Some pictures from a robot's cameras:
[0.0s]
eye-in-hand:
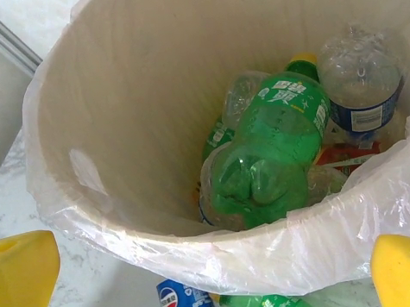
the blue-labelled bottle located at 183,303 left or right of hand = left
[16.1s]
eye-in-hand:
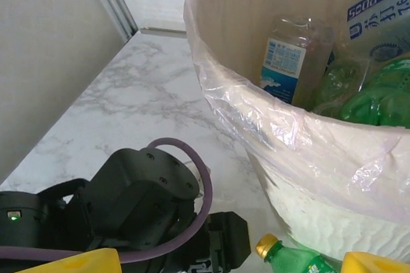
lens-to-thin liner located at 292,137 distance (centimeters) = 14.3
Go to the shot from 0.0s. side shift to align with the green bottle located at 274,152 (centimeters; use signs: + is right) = +3.5
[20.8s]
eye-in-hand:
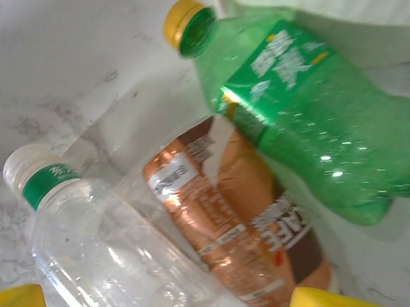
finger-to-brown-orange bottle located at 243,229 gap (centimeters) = 5.9
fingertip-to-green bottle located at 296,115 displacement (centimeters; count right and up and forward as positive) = +5.9, +4.4, +7.1
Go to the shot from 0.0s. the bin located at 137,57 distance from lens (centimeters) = 31.4
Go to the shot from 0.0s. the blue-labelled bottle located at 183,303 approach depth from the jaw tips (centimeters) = 17.5
